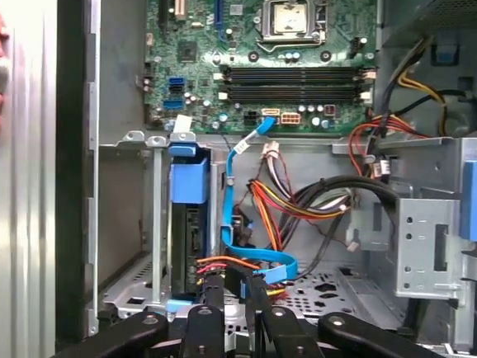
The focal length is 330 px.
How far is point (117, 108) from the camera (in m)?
0.31
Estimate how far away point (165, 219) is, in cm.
23.4
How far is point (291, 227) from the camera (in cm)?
31.1
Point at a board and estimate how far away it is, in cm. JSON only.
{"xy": [188, 50], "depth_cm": 36.5}
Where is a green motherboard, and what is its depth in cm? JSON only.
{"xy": [252, 40], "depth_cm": 35.7}
